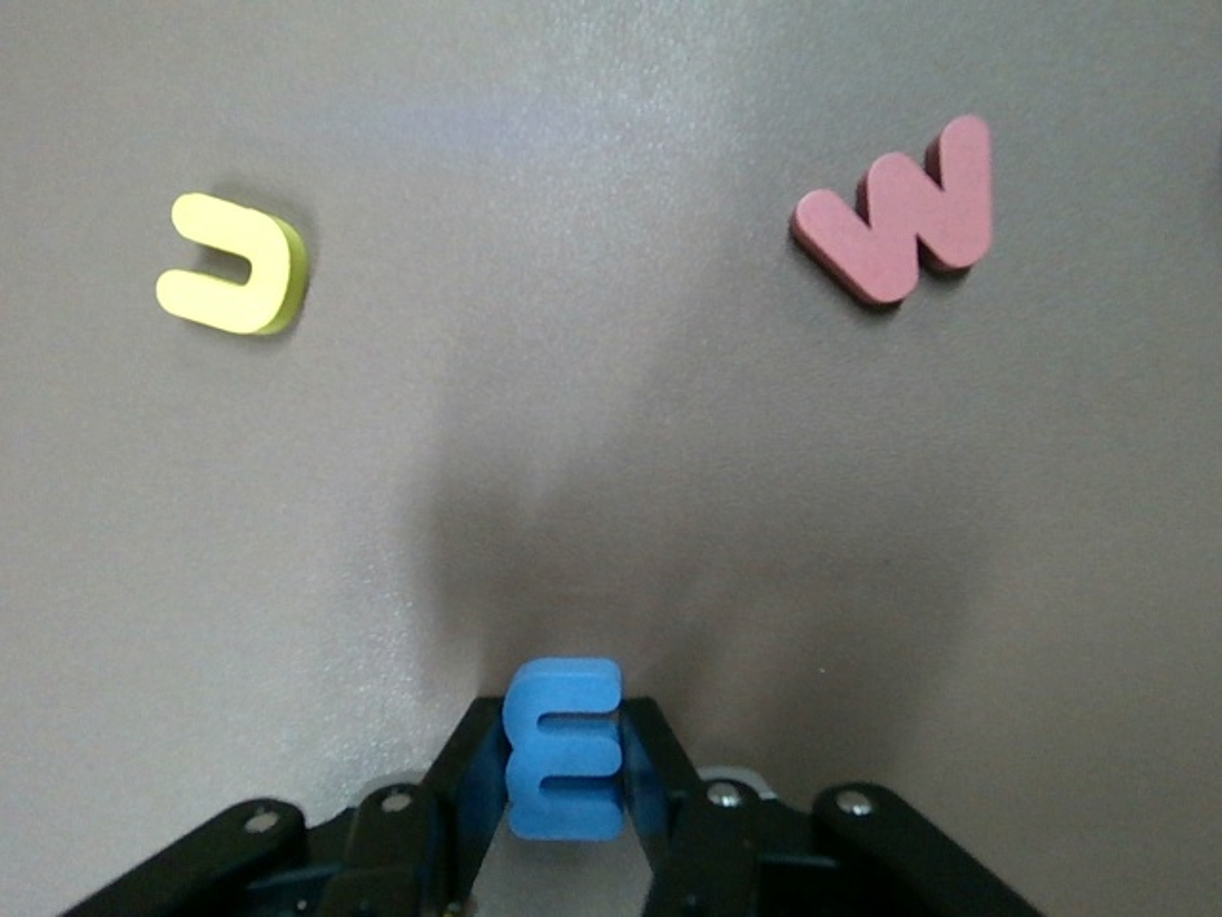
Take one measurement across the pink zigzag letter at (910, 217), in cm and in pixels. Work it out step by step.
Physical span ~ 3.2 cm
Endpoints: (822, 263), (990, 178)
Apparent span = sqrt((990 - 822)**2 + (263 - 178)**2) = 188 px
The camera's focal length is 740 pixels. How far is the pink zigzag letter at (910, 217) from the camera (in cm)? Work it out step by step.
Depth = focal length * physical span / apparent span = 740 * 3.2 / 188 = 12.6 cm
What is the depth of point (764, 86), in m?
0.135
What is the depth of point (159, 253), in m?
0.146
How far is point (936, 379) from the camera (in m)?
0.141
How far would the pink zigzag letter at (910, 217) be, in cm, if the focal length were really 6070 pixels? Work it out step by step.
Depth = focal length * physical span / apparent span = 6070 * 3.2 / 188 = 103.3 cm
